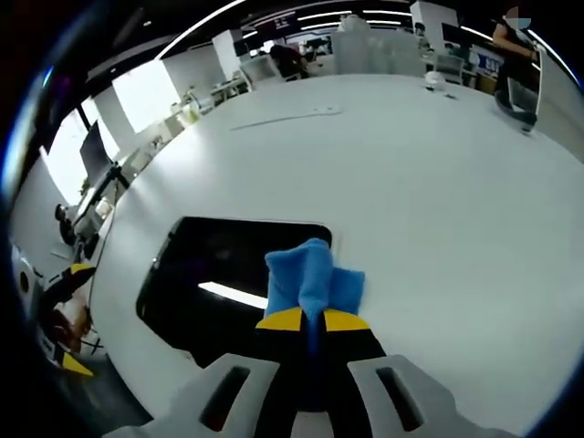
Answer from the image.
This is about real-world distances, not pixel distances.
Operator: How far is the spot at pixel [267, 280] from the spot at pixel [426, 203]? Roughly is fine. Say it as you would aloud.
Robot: seventeen centimetres
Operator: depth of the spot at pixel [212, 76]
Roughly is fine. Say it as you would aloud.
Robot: four hundred eleven centimetres
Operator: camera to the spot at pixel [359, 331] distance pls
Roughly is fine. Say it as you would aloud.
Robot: eight centimetres
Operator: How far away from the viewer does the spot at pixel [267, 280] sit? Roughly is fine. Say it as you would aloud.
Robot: sixteen centimetres
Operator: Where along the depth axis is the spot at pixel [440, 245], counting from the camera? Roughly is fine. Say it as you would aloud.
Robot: fourteen centimetres
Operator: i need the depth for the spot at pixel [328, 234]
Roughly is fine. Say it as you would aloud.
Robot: seventeen centimetres
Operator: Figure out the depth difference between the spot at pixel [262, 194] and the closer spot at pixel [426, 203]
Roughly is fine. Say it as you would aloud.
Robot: six centimetres
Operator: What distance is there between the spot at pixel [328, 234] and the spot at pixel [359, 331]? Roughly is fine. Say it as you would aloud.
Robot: ten centimetres
